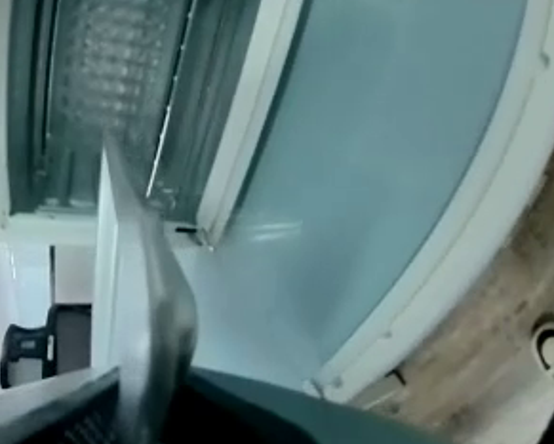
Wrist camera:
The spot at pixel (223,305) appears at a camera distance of 0.34 metres.
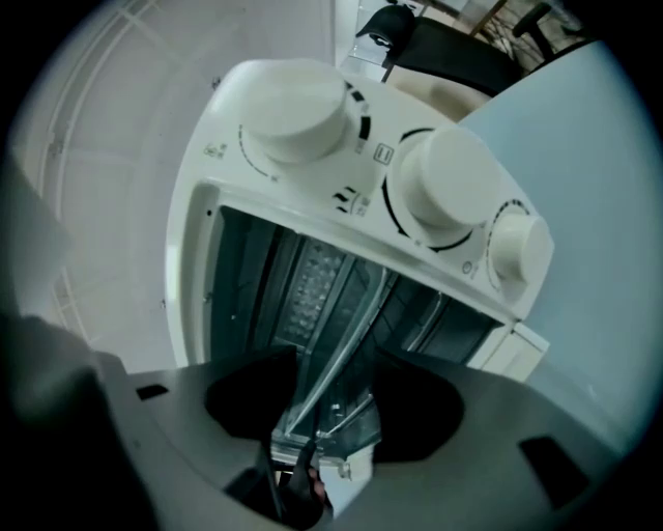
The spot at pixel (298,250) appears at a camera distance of 0.29 metres.
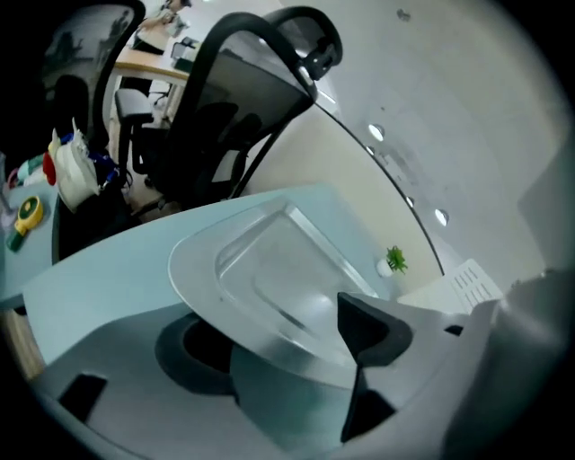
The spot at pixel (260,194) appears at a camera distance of 0.21 metres.
